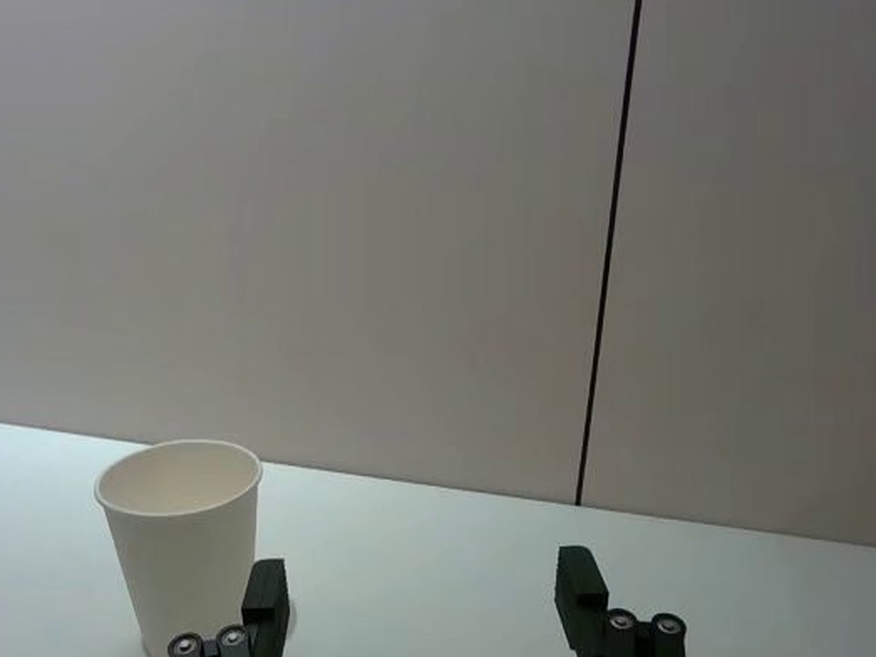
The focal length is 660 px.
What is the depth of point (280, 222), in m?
0.548
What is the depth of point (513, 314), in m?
0.521
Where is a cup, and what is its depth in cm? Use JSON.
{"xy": [180, 496], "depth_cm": 40.8}
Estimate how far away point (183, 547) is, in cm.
34.3
